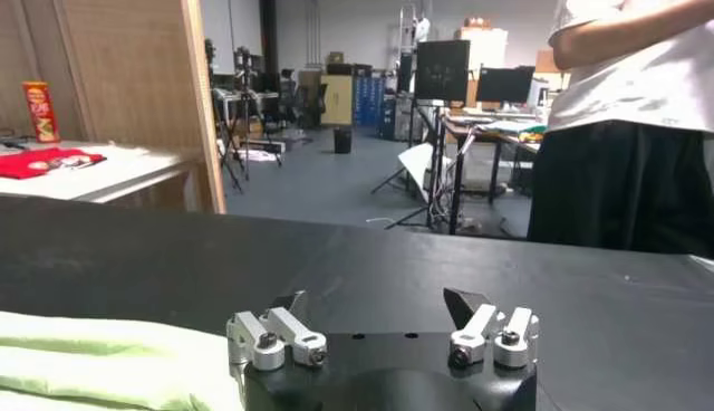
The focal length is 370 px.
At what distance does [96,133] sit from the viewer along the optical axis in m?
1.48

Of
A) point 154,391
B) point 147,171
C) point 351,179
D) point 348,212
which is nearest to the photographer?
point 154,391

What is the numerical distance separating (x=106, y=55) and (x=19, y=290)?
130.4 centimetres

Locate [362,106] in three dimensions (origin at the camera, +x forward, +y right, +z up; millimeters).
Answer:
(7439, 50, 2125)

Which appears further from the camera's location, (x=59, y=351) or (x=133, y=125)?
(x=133, y=125)

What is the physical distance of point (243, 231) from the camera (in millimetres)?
595

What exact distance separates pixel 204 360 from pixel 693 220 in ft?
3.14

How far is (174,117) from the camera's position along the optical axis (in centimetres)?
149.8

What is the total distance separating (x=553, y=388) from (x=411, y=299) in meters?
0.16

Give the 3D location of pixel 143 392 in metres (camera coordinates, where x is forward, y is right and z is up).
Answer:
(0.277, -0.164, -0.137)

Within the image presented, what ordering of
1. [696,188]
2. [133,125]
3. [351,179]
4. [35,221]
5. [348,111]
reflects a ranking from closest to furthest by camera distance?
[35,221]
[696,188]
[133,125]
[351,179]
[348,111]

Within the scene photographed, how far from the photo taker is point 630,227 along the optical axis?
0.75 meters

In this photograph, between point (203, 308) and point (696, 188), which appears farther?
point (696, 188)

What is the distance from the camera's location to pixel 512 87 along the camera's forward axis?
365.3 centimetres

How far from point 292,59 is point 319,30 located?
77.2 cm

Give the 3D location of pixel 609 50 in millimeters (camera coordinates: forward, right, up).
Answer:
(719, 495, 318)

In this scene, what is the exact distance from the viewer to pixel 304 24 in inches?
278.00

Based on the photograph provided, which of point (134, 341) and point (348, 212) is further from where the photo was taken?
point (348, 212)

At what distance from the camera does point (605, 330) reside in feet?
1.24

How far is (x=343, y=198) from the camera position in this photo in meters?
3.43

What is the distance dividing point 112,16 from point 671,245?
184.0 cm

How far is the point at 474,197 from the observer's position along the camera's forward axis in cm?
350.1

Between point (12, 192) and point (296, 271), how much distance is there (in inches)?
28.54
